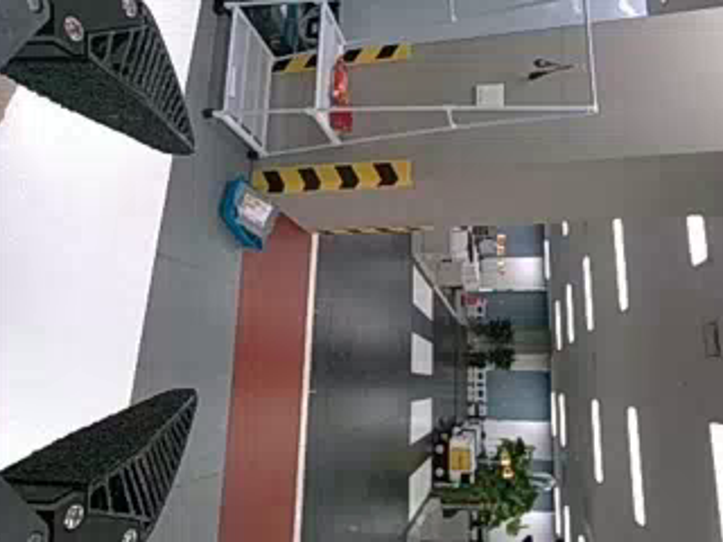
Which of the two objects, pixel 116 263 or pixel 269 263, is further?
pixel 269 263

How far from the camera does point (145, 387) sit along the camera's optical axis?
1.727 meters

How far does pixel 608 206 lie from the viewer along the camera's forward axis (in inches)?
98.84

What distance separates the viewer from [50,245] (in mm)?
448

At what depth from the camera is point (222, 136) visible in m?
2.227

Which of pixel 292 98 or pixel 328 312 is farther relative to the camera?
pixel 328 312

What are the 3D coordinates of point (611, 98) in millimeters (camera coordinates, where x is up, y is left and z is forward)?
(748, -1079, 2050)

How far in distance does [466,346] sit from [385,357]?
10.653m

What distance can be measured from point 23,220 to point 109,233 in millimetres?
94

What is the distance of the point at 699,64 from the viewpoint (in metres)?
1.976

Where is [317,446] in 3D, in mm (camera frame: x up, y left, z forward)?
(-1182, 293, 3332)

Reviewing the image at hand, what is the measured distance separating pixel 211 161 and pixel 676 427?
454.4cm

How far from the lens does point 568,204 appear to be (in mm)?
2496

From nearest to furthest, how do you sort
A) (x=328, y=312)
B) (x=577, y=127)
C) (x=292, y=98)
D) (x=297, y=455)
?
(x=577, y=127) → (x=292, y=98) → (x=297, y=455) → (x=328, y=312)

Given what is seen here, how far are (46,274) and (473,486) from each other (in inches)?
359.07

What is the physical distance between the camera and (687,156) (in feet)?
6.386

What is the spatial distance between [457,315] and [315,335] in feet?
34.398

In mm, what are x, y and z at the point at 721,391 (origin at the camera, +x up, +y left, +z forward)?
(-871, -2595, 3372)

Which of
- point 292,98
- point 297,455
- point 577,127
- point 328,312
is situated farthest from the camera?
point 328,312

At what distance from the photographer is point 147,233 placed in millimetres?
566

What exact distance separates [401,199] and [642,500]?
16.486 ft

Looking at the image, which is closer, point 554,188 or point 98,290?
point 98,290

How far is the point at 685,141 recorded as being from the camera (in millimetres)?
1924
